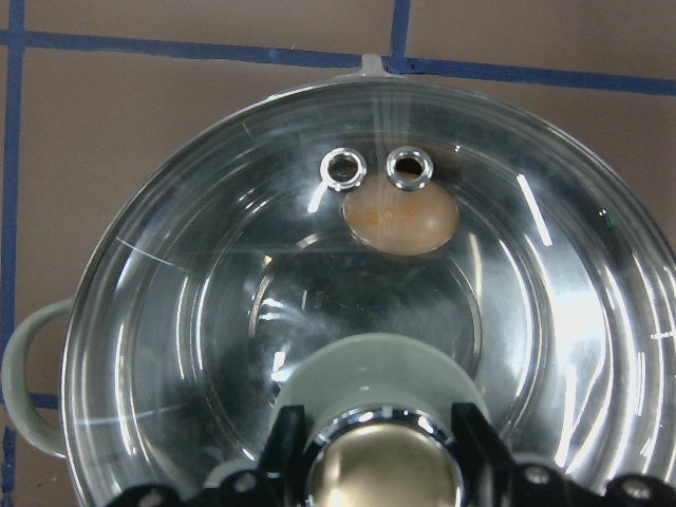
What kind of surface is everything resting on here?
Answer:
A brown surface with blue grid lines
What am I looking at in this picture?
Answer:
It's a view from above of a pot with a clear lid and a light-coloured side handle, with a brown egg visible inside and a round knob at the bottom of the view.
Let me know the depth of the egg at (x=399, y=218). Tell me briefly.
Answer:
Roughly 253 mm from the viewpoint.
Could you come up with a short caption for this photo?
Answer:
A brown egg seen through the clear lid of a pot.
